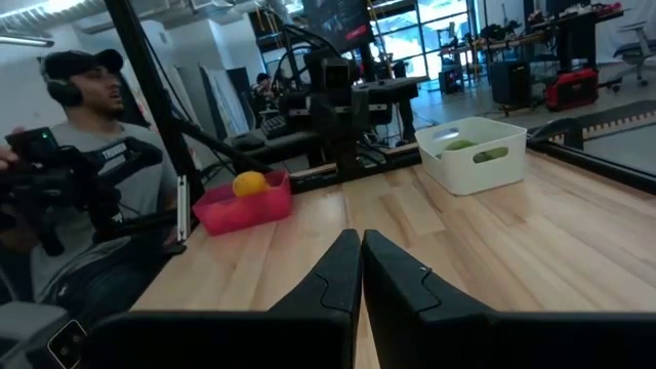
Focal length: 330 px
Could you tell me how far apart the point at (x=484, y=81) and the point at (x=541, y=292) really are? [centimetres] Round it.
Just about 505 centimetres.
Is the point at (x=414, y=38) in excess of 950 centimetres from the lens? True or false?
false
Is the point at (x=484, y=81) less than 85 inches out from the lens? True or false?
false
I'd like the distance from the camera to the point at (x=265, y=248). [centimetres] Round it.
It's 55 centimetres away.
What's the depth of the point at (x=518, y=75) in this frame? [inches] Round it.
The depth is 156 inches.
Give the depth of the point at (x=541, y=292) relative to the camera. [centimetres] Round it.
It's roughly 32 centimetres from the lens.
